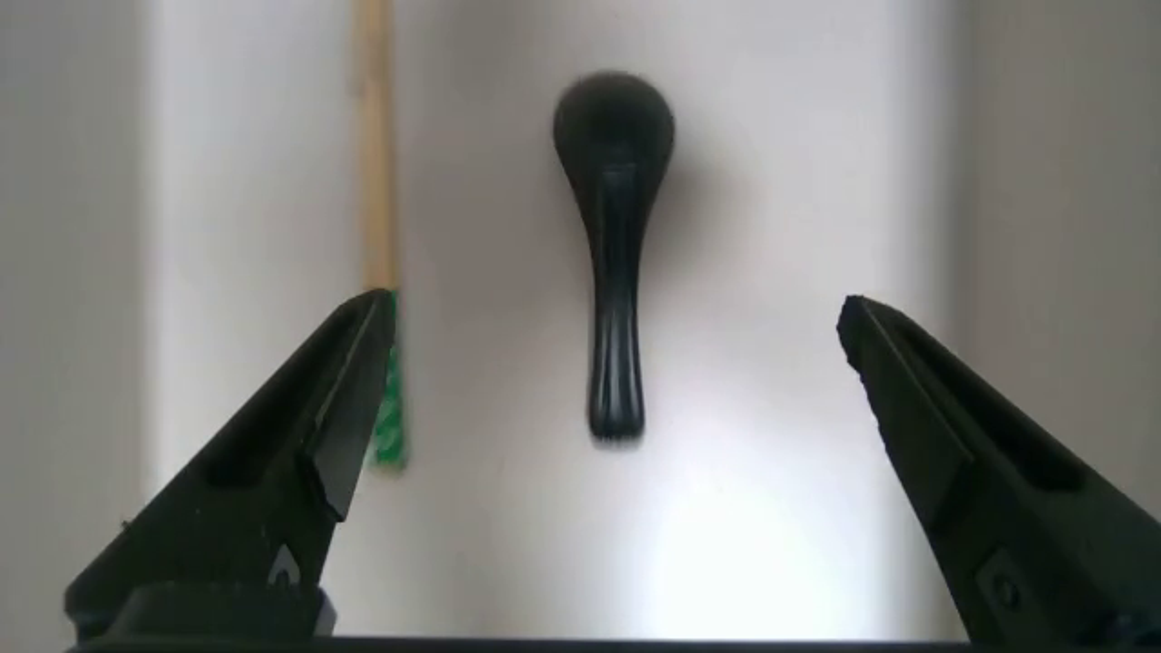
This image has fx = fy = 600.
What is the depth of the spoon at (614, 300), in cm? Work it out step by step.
Actual size: about 15.7 cm
Edges: (614, 73), (614, 441)
Size in the image = 441 - 73 = 368 px
Distance = focal length * actual size / size in the image = 600 * 15.7 / 368 = 25.6 cm
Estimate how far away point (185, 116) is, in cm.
25.7
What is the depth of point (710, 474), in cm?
26.3
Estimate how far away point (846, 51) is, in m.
0.253
